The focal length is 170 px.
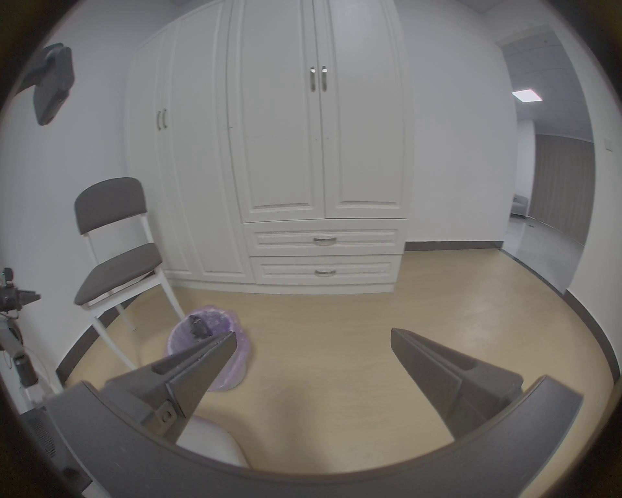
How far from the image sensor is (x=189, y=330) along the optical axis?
1.562 ft

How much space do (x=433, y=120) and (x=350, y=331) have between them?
5.109 ft

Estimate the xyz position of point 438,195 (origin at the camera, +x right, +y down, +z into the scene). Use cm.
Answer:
(105.7, -44.5, 115.0)

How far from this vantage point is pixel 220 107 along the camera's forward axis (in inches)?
21.24

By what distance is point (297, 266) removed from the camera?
34.05 inches

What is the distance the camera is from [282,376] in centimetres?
52.8

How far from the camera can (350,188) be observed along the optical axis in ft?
2.24

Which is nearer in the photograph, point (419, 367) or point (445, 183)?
point (419, 367)

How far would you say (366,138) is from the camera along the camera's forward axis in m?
0.59

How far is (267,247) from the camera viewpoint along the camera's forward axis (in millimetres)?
822

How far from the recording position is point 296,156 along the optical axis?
2.090 feet

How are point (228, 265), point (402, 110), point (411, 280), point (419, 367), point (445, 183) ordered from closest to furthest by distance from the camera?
point (419, 367)
point (402, 110)
point (228, 265)
point (411, 280)
point (445, 183)

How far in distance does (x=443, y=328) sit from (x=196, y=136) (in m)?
1.48

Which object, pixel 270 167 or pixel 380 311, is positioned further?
pixel 380 311

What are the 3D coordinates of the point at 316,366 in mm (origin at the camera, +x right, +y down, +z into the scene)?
(23, 446, 563)

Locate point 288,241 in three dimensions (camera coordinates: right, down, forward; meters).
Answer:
(-0.108, -0.039, 0.798)

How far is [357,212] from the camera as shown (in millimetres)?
724

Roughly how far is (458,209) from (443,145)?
22.73 inches

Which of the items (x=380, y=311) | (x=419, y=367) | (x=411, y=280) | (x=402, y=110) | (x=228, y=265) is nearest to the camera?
(x=419, y=367)

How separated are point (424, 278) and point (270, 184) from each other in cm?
111.5

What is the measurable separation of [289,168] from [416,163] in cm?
101.9

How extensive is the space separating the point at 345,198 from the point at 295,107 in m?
0.44

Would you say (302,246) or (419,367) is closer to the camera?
(419,367)
